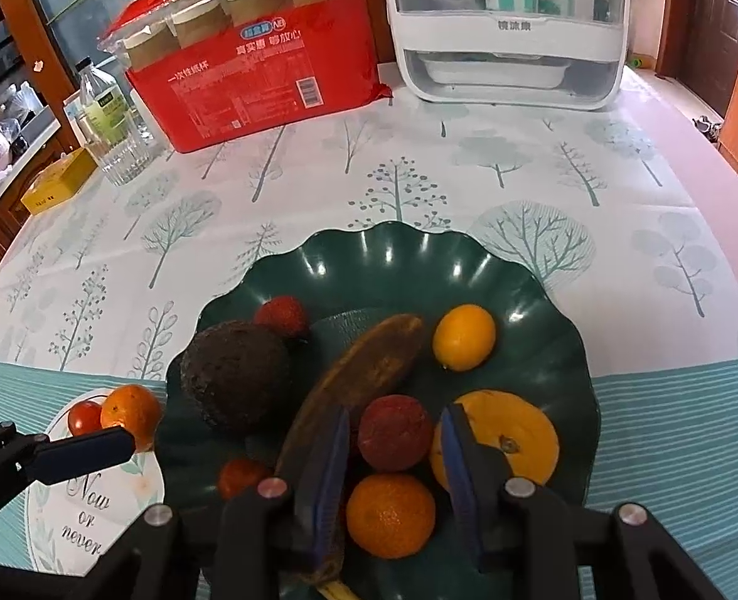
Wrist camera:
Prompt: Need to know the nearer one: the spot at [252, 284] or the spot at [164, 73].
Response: the spot at [252, 284]

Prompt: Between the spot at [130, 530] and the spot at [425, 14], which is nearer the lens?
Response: the spot at [130, 530]

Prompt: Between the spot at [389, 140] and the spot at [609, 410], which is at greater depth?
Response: the spot at [389, 140]

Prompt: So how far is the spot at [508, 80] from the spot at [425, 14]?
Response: about 12.0cm

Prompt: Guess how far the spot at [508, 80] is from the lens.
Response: about 34.9cm

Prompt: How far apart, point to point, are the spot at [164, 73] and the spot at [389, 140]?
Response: about 27.3cm

